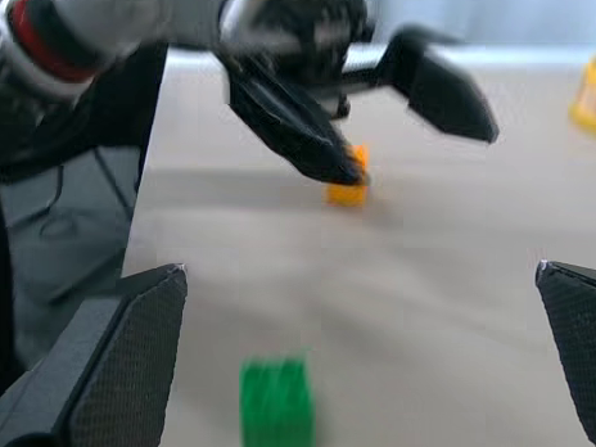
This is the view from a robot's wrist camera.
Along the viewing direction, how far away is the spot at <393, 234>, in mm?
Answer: 380
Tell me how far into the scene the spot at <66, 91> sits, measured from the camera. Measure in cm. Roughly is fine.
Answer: 32
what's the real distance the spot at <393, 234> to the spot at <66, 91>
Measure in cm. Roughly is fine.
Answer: 24
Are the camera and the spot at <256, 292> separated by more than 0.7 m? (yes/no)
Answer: No.
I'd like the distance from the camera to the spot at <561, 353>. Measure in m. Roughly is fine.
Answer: 0.09
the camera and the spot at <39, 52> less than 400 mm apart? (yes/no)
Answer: Yes.
